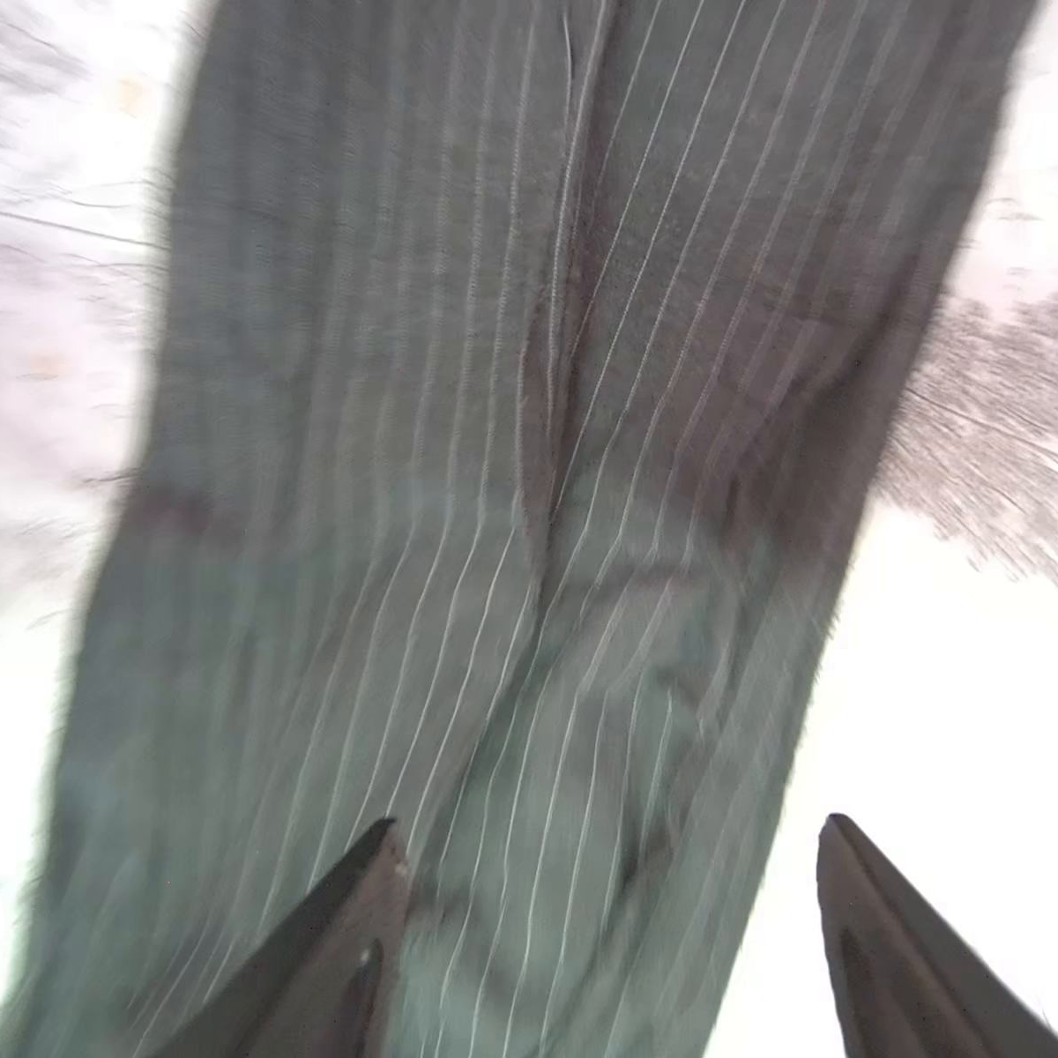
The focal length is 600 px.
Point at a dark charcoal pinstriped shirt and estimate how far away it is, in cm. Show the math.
Pixel: (561, 244)
Endpoints: (145, 450), (835, 594)
Span in the image = √((835 - 145)² + (594 - 450)²) = 705 px
Actual span ≈ 25.3 cm
Distance = focal length · actual span / span in the image = 600 · 25.3 / 705 = 21.5 cm
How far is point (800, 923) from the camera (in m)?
0.199
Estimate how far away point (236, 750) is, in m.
0.218
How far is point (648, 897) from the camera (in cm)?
20.4
